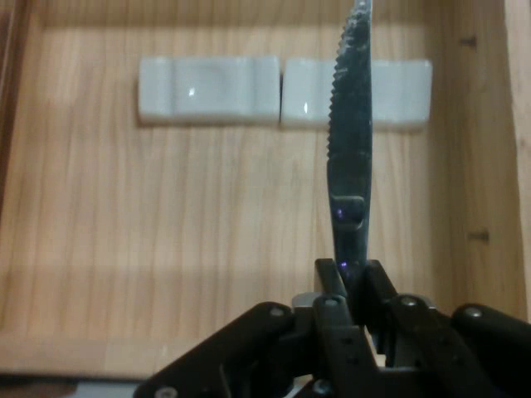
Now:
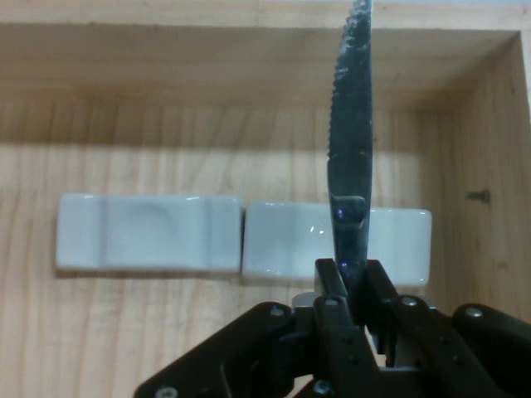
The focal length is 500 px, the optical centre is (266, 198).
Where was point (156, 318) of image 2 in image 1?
[215, 157]
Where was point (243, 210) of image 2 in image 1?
[281, 67]
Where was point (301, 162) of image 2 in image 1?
[327, 31]
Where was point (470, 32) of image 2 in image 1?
out of view
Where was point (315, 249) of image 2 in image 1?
hidden
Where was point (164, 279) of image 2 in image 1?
[220, 127]
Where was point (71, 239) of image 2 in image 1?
[149, 94]
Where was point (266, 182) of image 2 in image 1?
[300, 50]
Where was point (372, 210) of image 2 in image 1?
[386, 63]
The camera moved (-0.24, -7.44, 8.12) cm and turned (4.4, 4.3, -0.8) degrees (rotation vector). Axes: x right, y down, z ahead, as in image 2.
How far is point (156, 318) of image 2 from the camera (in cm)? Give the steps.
In image 1: (215, 157)
Lens distortion: small
Without the rotation = (215, 157) rotated by (-4.4, -4.3, 0.8) degrees = (177, 194)
Shift in y = 194 - 318 = -124 px
Pixels from centre = 194 - 198 = -4 px
Depth = (focal length · move down - pixels from centre · move ahead) / shift = (500 · (-7.44) - (-4) · 8.12) / (-124) = (-3720 - (-32.48)) / (-124) = -3687.52 / (-124) = 29.7 cm
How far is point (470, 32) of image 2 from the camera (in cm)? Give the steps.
In image 1: out of view, so can't triangulate
Depth ≈ 24.6 cm
